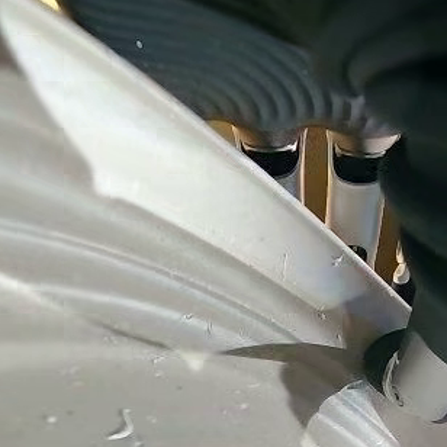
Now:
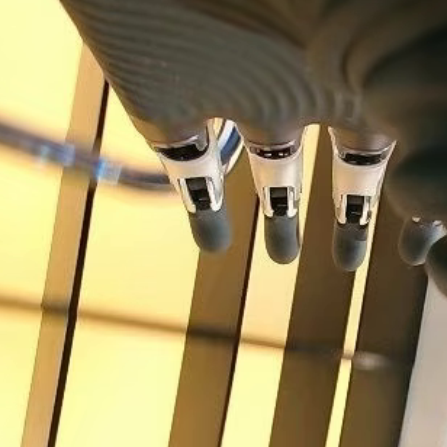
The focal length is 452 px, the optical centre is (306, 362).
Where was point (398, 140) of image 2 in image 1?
on the gripper
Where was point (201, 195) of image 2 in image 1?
moved
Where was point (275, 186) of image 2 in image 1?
moved
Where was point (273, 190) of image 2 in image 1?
moved
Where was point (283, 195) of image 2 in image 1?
moved
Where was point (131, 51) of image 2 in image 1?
on the gripper
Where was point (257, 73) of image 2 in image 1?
on the gripper
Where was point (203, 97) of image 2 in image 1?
on the gripper
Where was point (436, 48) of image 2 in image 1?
on the gripper
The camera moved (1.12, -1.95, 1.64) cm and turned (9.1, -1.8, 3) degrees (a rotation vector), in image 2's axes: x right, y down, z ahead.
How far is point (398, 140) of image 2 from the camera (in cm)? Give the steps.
Match in image 1: it moves with the camera, so can't triangulate
Depth by eye ~ 6.5 cm
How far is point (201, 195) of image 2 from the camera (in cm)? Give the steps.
Match in image 1: it moved, so can't triangulate
Depth by eye ~ 15.1 cm
